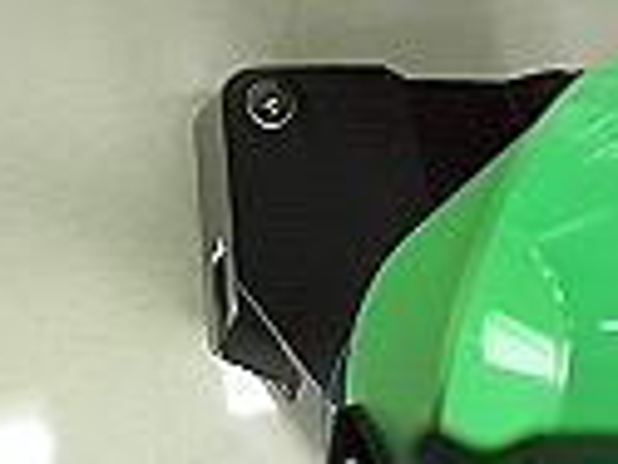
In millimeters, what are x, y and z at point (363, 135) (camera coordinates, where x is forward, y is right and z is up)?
(503, 60, 107)

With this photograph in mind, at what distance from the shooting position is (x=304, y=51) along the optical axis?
2.788ft

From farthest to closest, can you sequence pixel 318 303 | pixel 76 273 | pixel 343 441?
pixel 76 273
pixel 318 303
pixel 343 441

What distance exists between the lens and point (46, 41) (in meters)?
0.74

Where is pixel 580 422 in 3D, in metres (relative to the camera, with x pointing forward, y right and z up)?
(0.190, 0.111, -0.078)

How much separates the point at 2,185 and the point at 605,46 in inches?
49.51

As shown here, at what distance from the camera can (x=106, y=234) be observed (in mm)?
708

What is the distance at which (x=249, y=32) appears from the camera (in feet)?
2.71

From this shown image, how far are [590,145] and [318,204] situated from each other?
0.29 metres

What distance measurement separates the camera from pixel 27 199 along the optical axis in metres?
0.69

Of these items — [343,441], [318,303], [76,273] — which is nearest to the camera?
[343,441]

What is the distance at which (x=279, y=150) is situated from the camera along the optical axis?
473mm

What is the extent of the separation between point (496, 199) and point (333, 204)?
1.029 ft

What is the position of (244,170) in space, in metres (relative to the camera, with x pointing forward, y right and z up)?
(0.457, -0.066, 0.063)

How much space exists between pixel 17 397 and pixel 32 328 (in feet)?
0.34

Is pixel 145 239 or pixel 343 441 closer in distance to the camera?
pixel 343 441

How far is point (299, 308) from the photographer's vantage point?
43.3cm

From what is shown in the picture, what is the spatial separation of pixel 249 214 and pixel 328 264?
0.09 meters

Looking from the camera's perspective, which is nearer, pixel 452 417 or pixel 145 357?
pixel 452 417

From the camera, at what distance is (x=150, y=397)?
70.1cm

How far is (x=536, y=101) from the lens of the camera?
0.60 metres

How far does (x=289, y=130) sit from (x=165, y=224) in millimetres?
344

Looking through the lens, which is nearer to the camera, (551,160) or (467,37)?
(551,160)
